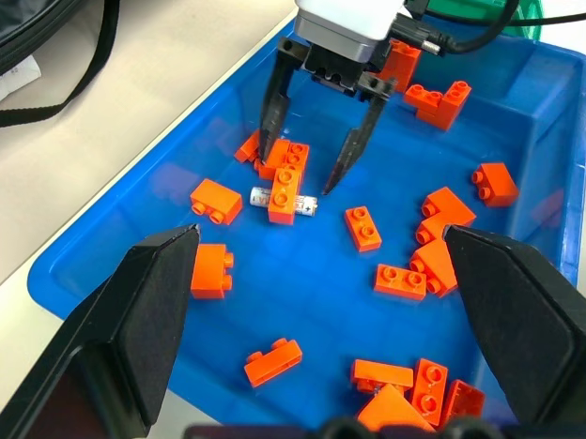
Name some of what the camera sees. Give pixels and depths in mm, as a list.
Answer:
- orange block (285, 184): 243 mm

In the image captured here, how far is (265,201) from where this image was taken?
0.822 ft

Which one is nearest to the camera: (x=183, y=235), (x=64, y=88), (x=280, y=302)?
(x=183, y=235)

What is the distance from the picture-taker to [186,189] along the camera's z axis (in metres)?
0.240

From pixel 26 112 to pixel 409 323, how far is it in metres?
0.293

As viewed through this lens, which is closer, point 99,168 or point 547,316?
point 547,316

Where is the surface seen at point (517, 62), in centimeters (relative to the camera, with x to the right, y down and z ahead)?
(18.5, -13.0, 30.2)

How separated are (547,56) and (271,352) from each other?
12.11 inches

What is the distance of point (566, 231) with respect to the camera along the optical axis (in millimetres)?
187

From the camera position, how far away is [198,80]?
340mm

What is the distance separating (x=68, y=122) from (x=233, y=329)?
223mm

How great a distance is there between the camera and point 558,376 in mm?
62

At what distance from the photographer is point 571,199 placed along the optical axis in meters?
0.199

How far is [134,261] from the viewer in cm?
7.4

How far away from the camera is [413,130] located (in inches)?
12.01

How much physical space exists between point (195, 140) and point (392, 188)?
0.460 ft

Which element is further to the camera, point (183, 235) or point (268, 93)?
point (268, 93)

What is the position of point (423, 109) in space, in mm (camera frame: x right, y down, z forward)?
(107, -91, 306)
